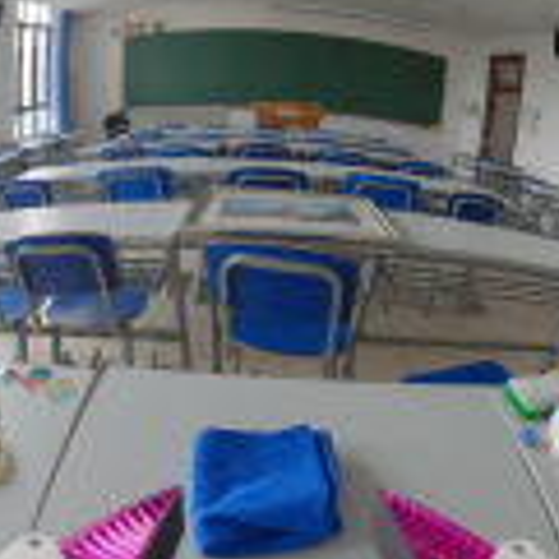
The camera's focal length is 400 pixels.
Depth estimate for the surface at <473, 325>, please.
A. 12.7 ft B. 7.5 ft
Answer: B
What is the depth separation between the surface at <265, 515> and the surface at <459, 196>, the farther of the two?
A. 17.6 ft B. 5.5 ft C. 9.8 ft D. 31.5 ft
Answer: B
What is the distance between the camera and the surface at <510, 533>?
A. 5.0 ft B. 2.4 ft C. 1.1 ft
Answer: C
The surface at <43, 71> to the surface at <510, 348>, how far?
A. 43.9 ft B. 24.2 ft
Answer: B
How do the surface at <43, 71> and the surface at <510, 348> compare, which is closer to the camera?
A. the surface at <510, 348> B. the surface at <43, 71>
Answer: A
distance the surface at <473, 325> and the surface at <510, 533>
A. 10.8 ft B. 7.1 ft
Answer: B
